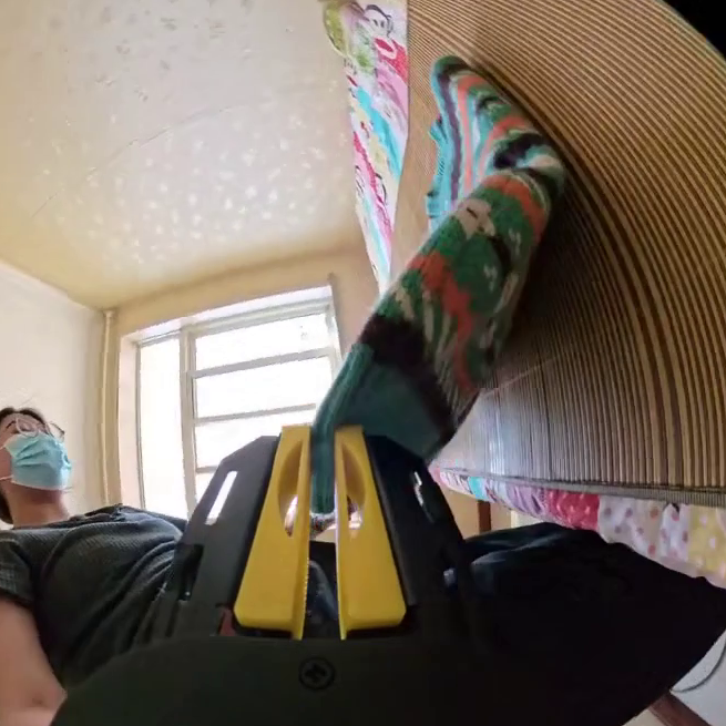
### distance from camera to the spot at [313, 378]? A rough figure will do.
That's 2.53 m.

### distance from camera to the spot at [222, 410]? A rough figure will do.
That's 2.46 m.

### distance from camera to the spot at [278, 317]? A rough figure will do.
That's 2.63 m.

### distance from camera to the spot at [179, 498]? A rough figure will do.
That's 2.26 m.

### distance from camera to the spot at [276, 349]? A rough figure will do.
That's 2.59 m.

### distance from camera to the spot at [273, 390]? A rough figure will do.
That's 2.51 m.

